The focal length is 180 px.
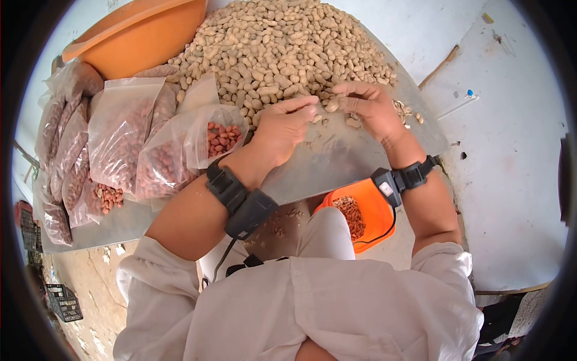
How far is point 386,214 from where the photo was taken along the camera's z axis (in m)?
0.889

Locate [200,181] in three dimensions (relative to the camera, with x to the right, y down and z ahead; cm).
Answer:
(-11.9, 0.2, 21.9)

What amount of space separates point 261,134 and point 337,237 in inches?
17.41

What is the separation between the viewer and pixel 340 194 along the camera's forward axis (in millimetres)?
1034

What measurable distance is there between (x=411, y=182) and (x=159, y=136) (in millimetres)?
384

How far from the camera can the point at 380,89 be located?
23.5 cm

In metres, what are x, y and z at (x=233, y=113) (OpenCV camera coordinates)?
(-0.103, -0.117, 0.298)

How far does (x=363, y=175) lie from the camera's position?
34.2 centimetres

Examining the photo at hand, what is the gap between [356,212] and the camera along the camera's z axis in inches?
40.58

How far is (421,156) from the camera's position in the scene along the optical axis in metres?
0.236

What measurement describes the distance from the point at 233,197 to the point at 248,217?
1.34 inches

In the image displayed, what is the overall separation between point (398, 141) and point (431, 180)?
8.6cm

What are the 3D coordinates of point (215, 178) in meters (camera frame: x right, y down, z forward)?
(-0.096, -0.001, 0.215)

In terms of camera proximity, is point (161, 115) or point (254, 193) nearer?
point (254, 193)

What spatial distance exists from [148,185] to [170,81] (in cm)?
23.2

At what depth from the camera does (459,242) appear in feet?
0.657

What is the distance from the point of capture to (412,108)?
1.408ft

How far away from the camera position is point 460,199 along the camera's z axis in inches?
52.66

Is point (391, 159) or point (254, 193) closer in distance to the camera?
point (254, 193)

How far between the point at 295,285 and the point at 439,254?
0.711 feet
